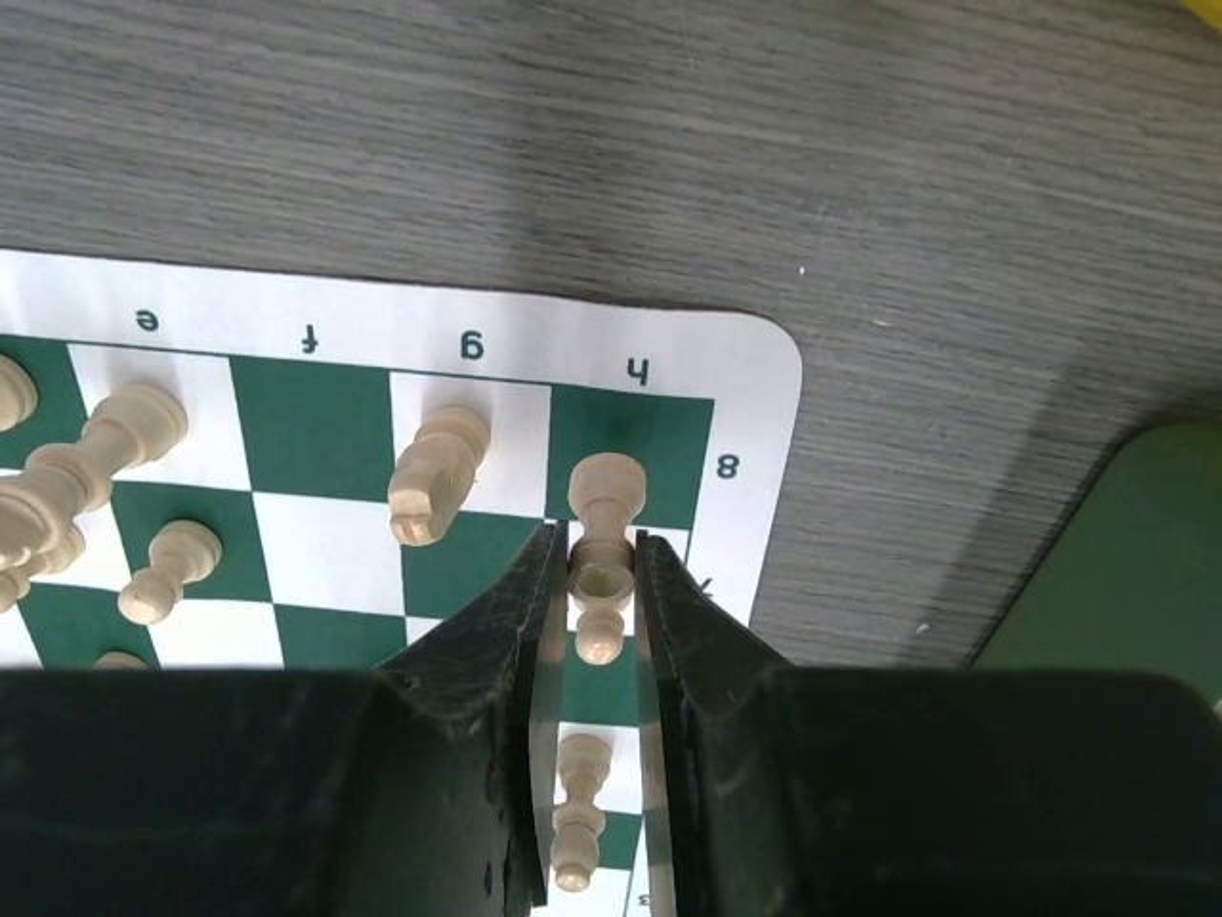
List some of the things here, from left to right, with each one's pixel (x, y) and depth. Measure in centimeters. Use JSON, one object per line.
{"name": "dark green object", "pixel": [60, 415], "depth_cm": 17.7}
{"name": "dark green object", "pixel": [71, 627], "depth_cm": 21.1}
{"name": "dark green object", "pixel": [142, 509], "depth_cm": 19.0}
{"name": "green white chessboard", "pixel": [300, 396], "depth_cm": 17.3}
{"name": "dark green object", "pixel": [310, 428], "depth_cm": 17.7}
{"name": "dark green object", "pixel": [310, 637], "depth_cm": 21.0}
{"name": "dark green object", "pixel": [442, 577], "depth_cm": 19.8}
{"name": "dark green object", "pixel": [621, 835], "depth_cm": 25.1}
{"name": "dark green object", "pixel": [669, 436], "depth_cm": 17.5}
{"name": "dark green object", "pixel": [1133, 581], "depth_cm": 15.7}

